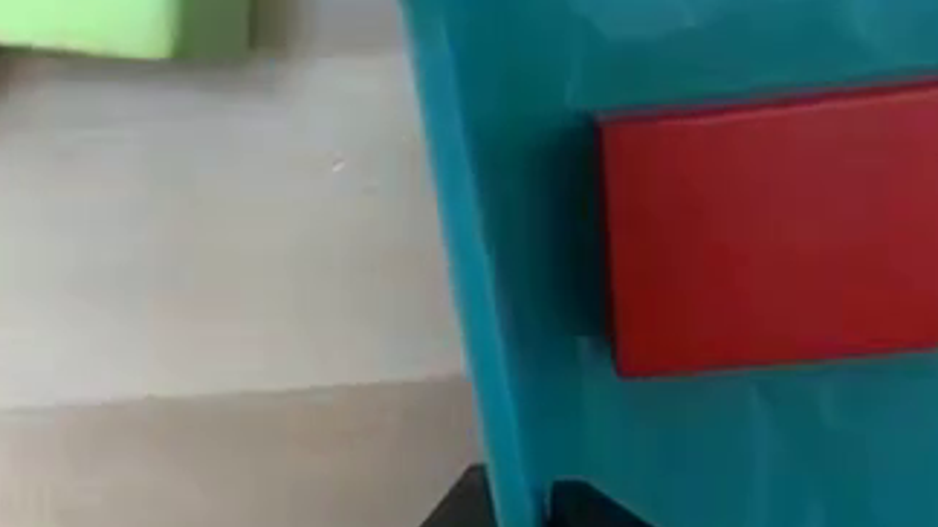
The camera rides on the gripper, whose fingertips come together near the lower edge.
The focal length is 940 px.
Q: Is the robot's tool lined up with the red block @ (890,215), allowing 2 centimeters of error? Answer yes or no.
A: no
